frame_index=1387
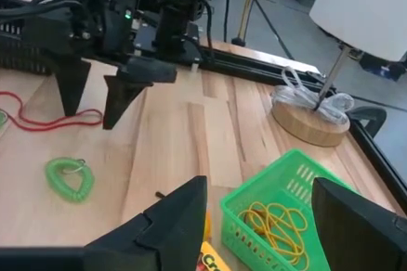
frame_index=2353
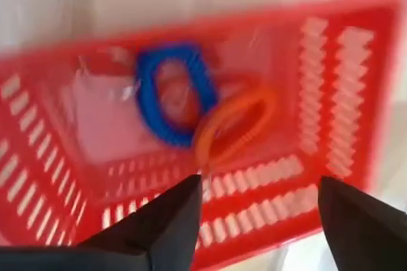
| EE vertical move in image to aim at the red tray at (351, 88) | up |
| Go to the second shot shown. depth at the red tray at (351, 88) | 0.134 meters |
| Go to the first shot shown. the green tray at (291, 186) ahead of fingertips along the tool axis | 0.242 meters |
